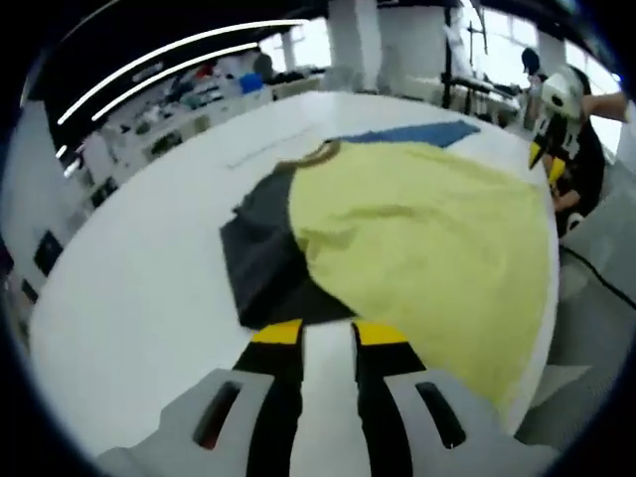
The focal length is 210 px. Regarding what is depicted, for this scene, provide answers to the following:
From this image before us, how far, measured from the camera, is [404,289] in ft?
0.565

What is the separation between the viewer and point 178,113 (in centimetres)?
370.3

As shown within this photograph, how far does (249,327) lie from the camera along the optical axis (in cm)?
16.4

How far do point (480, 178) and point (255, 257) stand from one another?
357 mm

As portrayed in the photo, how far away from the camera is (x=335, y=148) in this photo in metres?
0.371

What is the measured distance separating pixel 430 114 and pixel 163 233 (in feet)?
2.518

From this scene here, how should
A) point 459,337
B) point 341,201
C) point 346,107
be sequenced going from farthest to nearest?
point 346,107, point 341,201, point 459,337

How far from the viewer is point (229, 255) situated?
22.1cm

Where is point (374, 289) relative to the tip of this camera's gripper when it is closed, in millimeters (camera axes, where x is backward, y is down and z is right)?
(-53, -2, 44)

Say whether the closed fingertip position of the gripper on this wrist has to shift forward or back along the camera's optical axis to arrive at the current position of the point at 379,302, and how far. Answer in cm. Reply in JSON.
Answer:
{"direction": "forward", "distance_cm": 4.4}

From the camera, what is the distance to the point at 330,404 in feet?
0.378

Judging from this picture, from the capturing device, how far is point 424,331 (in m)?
0.143

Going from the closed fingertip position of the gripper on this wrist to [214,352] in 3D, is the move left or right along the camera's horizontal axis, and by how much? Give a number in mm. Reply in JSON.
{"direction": "left", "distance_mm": 98}

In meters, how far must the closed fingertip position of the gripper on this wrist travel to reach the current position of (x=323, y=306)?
0.051

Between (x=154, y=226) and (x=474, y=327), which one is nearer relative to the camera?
(x=474, y=327)

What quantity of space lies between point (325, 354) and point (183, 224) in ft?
0.974

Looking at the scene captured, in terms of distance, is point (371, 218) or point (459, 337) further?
point (371, 218)

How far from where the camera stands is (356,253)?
0.204 metres

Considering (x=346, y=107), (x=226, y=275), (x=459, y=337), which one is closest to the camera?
(x=459, y=337)

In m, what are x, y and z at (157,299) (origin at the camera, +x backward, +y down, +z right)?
(-0.192, 0.082, -0.211)

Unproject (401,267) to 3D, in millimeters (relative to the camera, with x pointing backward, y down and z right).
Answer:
(-187, 32, 71)

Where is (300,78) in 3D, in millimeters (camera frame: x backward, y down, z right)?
(-2150, -1992, -329)

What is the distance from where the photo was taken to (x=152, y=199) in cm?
39.1

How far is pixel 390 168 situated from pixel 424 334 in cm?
25.1

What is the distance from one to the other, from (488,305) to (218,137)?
32.26 inches

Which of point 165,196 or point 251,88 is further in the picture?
point 251,88

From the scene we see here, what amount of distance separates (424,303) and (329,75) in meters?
2.707
